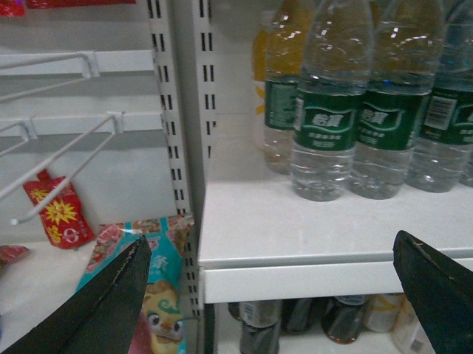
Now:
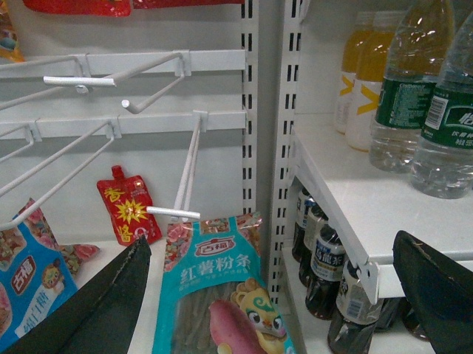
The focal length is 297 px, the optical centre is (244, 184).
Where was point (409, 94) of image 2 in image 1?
[282, 95]
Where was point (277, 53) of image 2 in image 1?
[193, 53]
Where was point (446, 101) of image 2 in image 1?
[301, 102]
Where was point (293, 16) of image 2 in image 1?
[201, 16]
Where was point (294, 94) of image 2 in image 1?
[213, 95]
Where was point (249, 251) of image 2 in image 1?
[170, 252]
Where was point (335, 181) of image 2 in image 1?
[218, 183]
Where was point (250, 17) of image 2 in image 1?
[159, 17]
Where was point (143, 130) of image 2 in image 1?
[58, 132]
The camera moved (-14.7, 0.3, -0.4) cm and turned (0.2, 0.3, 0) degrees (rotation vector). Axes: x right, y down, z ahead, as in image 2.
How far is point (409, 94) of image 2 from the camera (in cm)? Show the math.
Match in image 1: (282, 95)
Lens distortion: small
Corrected for the turn = (282, 95) rotated by (-0.2, -0.3, 0) degrees = (280, 96)
Parallax in x = 280 - 409 = -129 px
Pixels from centre = 280 - 244 = 36 px
Depth = (focal length * move right - pixels from centre * move ahead) / parallax = (297 * (-14.7) - 36 * (-0.4)) / (-129) = (-4365.9 - (-14.4)) / (-129) = -4351.5 / (-129) = 33.7 cm
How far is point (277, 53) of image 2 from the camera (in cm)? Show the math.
Match in image 1: (193, 53)
Lens distortion: small
Corrected for the turn = (193, 53) rotated by (-0.2, -0.3, 0) degrees = (191, 54)
Parallax in x = 191 - 277 = -86 px
Pixels from centre = 191 - 244 = -53 px
Depth = (focal length * move right - pixels from centre * move ahead) / parallax = (297 * (-14.7) - (-53) * (-0.4)) / (-86) = (-4365.9 - 21.2) / (-86) = -4387.1 / (-86) = 51.0 cm
